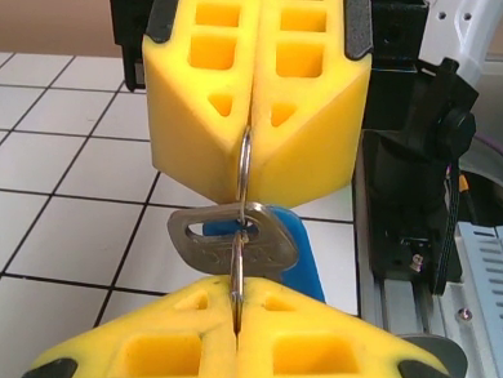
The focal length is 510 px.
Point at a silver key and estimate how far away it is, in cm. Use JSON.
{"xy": [271, 252], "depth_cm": 10.2}
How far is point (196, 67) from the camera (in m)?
0.115
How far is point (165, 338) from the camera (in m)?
0.072
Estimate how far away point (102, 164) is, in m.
0.552
